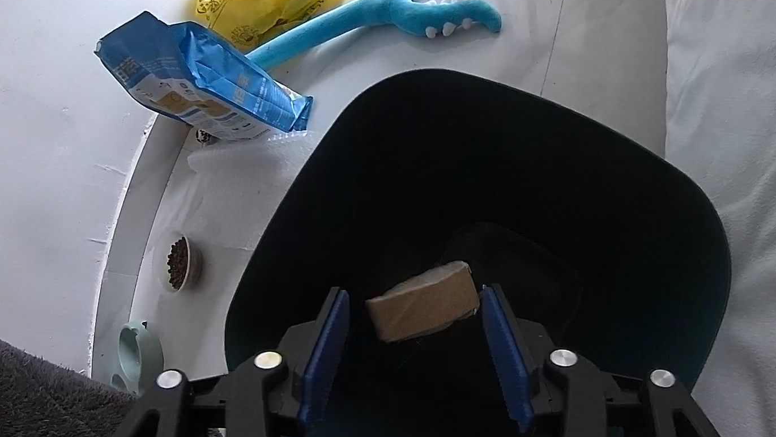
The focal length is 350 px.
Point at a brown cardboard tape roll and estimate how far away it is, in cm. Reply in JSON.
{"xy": [425, 302], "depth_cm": 11.3}
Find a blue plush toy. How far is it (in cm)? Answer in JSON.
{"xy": [393, 7], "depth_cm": 51.6}
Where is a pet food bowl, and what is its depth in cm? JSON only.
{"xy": [177, 262], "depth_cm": 55.5}
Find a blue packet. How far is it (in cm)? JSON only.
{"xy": [201, 75], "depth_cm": 34.1}
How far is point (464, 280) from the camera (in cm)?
11.6
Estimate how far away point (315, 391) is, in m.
0.074
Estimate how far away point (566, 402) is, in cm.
6.0
